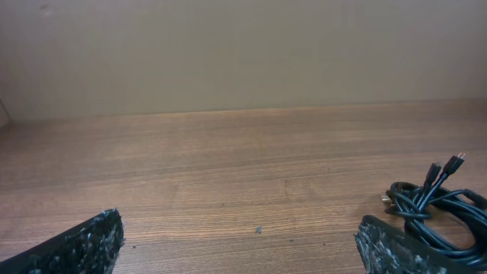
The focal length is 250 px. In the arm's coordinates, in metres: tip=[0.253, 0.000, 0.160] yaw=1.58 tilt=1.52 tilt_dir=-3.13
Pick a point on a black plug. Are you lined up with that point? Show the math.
Black plug: pixel (455, 162)
Where the gripper would land if lowered straight down: below the image
Gap right in the image ~ 0.235 m
Gap up in the image ~ 0.161 m
Image right, in the arm's axes = (cos(yaw), sin(yaw)) = (cos(1.58), sin(1.58)) = (-0.009, 1.000)
Image up, in the arm's axes = (-sin(yaw), cos(yaw)) = (-1.000, -0.009)
Move = gap right * image right + gap up * image up = 0.235 * (-0.009, 1.000) + 0.161 * (-1.000, -0.009) = (-0.163, 0.234) m
Target = tip + move = (0.253, 0.000) + (-0.163, 0.234) = (0.090, 0.234) m
Length of the move = sqrt((-0.163)**2 + 0.234**2) = 0.285 m
Lined up (within 0.02 m)? 0.285 >= 0.02, so no
